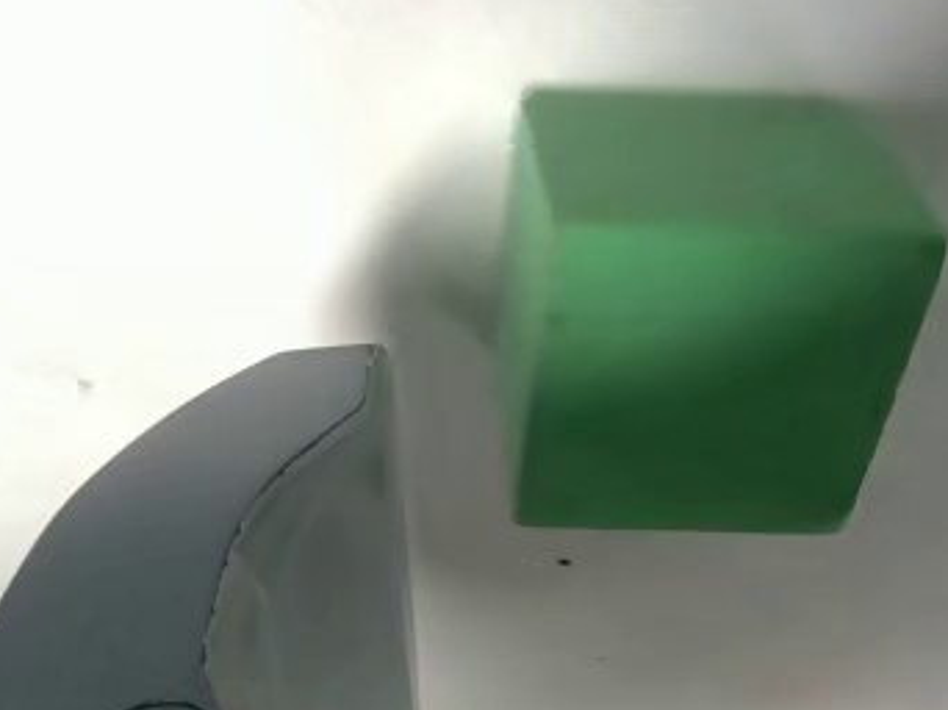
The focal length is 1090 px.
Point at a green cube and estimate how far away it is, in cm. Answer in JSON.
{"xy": [760, 287], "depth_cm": 10.5}
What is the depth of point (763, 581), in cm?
18.7
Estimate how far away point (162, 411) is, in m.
0.17
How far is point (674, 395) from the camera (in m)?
0.11
